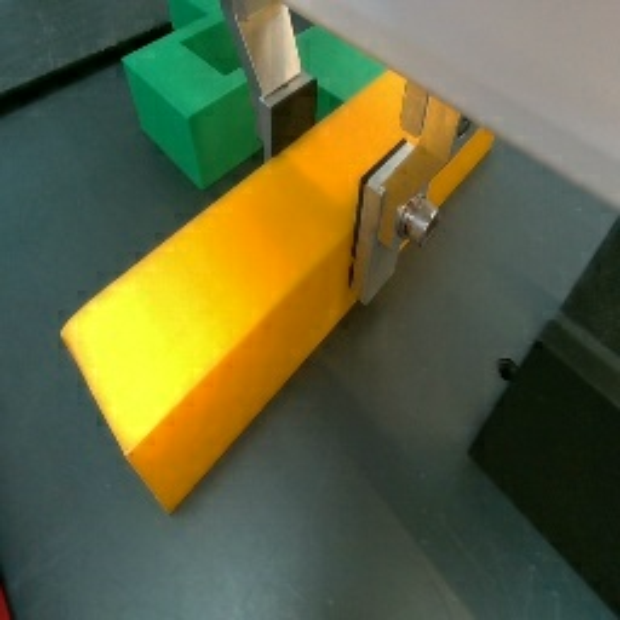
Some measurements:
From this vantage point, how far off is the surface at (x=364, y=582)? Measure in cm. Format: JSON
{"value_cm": 10.5}
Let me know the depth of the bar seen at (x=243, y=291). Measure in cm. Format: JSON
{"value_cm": 10.5}
